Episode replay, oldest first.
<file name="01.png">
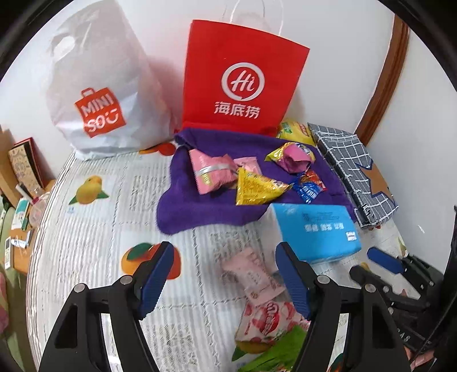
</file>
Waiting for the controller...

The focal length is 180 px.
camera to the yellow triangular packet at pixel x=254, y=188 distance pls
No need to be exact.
Maybe 27cm.

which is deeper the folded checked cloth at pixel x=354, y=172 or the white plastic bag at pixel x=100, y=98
The folded checked cloth is further.

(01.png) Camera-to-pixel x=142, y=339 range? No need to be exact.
4cm, roughly.

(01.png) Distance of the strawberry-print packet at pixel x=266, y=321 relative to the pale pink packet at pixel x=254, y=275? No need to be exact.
Roughly 6cm in a straight line.

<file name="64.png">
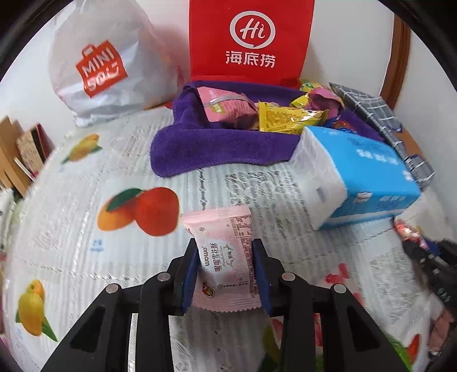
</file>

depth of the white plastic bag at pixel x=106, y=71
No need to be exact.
Approximately 19cm.

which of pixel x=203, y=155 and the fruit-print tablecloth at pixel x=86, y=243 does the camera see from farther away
It's pixel x=203, y=155.

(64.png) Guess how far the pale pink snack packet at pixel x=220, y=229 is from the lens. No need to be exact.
The pale pink snack packet at pixel x=220, y=229 sits about 11cm away.

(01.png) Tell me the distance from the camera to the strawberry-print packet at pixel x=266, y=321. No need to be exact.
It's 17cm away.

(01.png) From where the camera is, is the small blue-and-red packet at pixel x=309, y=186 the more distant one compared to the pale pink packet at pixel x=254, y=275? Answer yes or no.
yes

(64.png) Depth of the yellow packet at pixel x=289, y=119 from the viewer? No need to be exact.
Its depth is about 18cm.

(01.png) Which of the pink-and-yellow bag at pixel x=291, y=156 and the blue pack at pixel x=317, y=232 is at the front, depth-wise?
The blue pack is closer.

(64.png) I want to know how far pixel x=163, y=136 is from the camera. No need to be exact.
16cm.

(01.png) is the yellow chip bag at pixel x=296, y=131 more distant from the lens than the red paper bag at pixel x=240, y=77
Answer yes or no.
yes

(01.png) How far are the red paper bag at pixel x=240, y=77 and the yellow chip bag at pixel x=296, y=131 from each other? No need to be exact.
Just about 23cm.

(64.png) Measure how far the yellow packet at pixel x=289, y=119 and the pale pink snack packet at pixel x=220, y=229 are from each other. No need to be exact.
It comes to 15cm.

